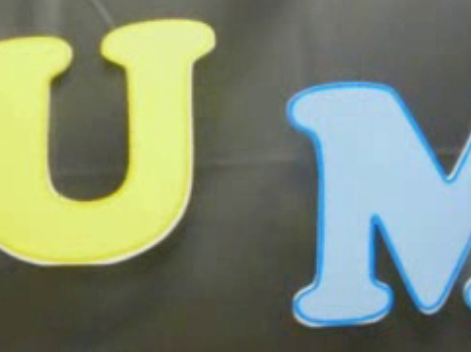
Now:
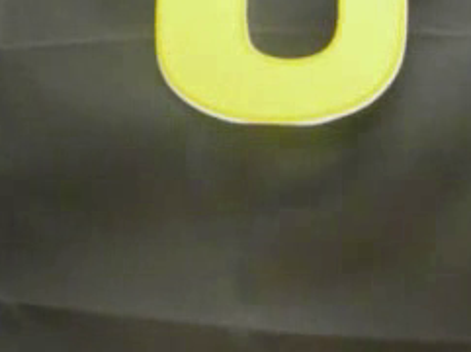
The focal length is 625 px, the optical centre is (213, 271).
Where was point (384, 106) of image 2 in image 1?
[178, 237]
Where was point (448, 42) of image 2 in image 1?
[234, 170]
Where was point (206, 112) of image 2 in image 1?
[14, 255]
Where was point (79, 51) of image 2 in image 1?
out of view
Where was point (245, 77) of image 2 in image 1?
[47, 220]
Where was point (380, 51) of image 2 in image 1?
[168, 189]
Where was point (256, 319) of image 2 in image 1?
out of view
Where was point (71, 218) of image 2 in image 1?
out of view
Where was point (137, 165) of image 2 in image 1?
out of view
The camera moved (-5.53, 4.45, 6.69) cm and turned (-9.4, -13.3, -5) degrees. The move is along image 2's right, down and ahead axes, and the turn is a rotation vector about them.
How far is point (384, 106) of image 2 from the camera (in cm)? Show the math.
Match in image 1: (178, 237)
Lens distortion: too large to triangulate
Estimated depth ≈ 68.7 cm
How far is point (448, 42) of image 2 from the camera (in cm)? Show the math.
Match in image 1: (234, 170)
Lens distortion: too large to triangulate
Estimated depth ≈ 65.1 cm
